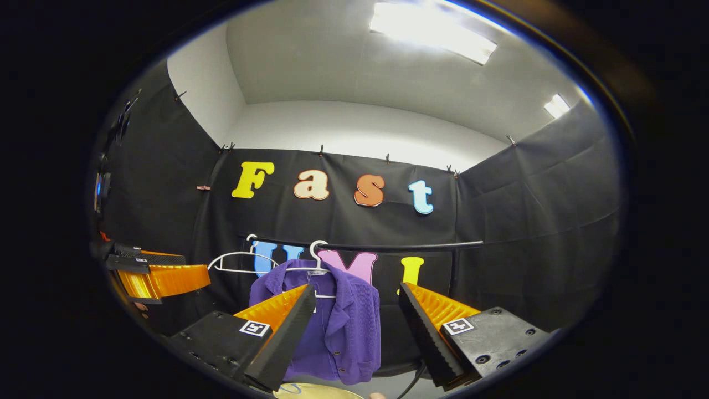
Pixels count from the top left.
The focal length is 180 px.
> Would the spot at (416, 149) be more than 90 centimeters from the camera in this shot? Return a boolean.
true
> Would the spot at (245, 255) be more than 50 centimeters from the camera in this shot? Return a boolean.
true
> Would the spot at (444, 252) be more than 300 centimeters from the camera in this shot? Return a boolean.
false
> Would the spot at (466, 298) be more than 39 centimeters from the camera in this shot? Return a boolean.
true
